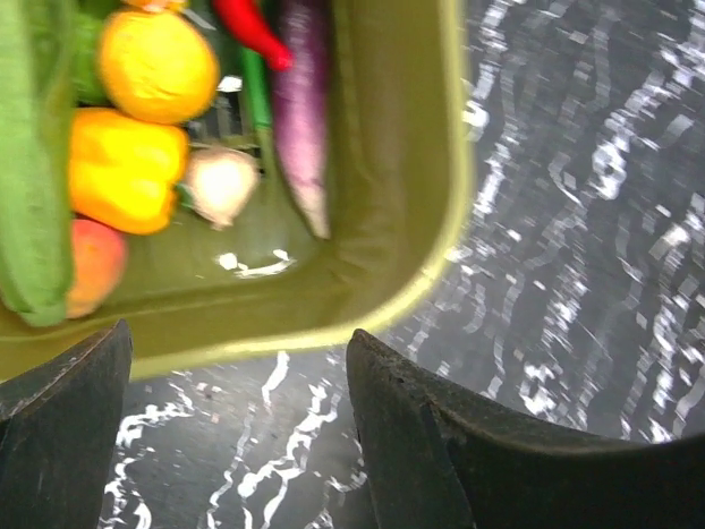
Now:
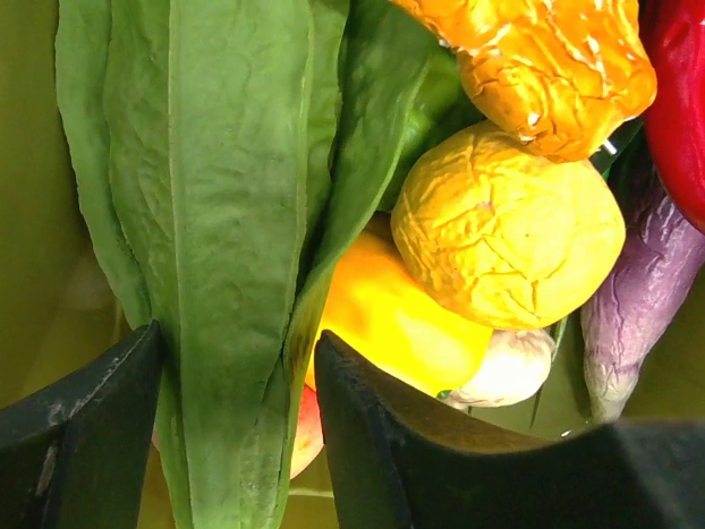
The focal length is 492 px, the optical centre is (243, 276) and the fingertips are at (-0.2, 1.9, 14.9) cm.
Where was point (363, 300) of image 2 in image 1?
[92, 135]
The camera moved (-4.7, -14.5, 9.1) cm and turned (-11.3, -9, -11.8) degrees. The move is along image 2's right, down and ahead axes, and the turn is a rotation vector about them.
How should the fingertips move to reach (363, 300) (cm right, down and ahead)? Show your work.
Match in image 1: (92, 135)
Lens distortion: small
With the camera's turn undone = (92, 135) rotated by (11.3, 9, 11.8) degrees = (207, 7)
Disparity in y = 7 - 300 = -293 px
Pixels from centre = 7 - 276 = -269 px
Depth = (focal length * move down - pixels from centre * move ahead) / disparity = (492 * (-14.5) - (-269) * 9.1) / (-293) = (-7134 - (-2447.9)) / (-293) = -4686.1 / (-293) = 16.0 cm
Right of the camera = (x - centre x) * depth / focal length = (363 - 243) * 16.0 / 492 = 3.9 cm
Down from the camera = (y - centre y) * depth / focal length = (300 - 276) * 16.0 / 492 = 0.8 cm
From the fingertips = (right, down, depth) - fingertips = (3.9, 0.8, 16.0) - (-0.2, 1.9, 14.9) = (4.1, -1.1, 1.1) cm
Between the fingers? no
